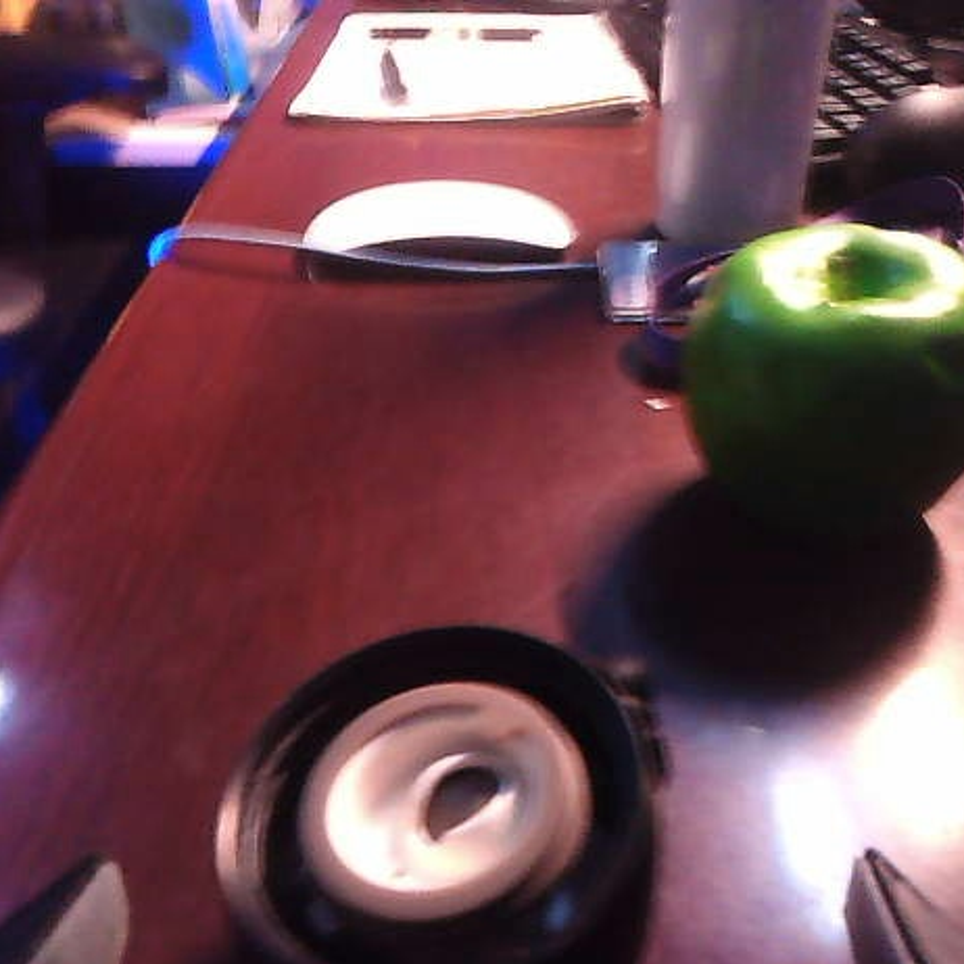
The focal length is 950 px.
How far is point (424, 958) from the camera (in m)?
0.120
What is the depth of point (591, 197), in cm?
47.8
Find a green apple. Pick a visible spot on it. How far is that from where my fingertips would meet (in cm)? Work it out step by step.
Where the fingertips would meet: at (486, 867), depth ≈ 9.6 cm
Green apple: at (848, 343), depth ≈ 20.9 cm
Ahead = object depth − fingertip depth = 20.9 − 9.6 = 11.3 cm
Right of the fingertips ≈ 6.9 cm
Down from the fingertips ≈ -7.1 cm
Distance = √(ahead² + right² + down²) = √(11.3² + 6.9² + (-7.1)²) = 15.0 cm
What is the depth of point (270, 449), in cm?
28.3
